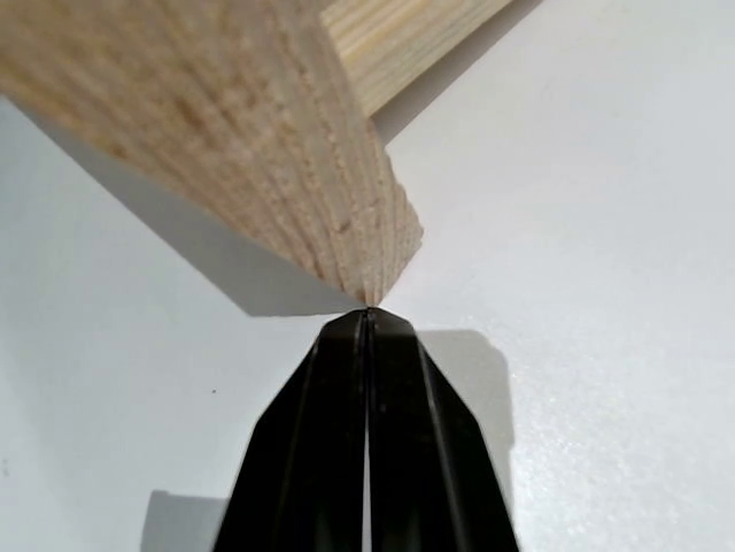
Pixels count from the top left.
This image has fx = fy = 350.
the spot at pixel [633, 377] depth from viewpoint (cm): 8.3
range to the spot at pixel [531, 303] (cm): 9.3
nearest pick (the spot at pixel [593, 316], the spot at pixel [196, 138]): spot at pixel [196, 138]
the spot at pixel [443, 319] z distance from camera (cm): 9.5
depth reading for the spot at pixel [533, 430] (cm): 8.3
straight-line distance the spot at pixel [593, 316] to the spot at pixel [526, 426] (cm): 3.3
